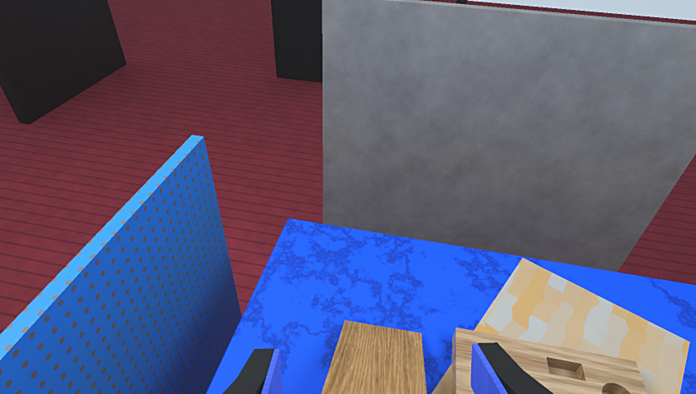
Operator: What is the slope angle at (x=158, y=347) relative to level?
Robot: 90°
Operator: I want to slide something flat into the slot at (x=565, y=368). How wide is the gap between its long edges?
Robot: 2.2 cm
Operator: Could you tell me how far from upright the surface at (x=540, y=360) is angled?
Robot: 90°
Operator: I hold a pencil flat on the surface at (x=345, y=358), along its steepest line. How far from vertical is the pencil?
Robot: 60°
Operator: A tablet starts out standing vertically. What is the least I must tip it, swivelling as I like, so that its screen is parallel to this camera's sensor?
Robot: 39°
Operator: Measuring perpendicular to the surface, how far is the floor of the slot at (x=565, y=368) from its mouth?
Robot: 1.9 cm
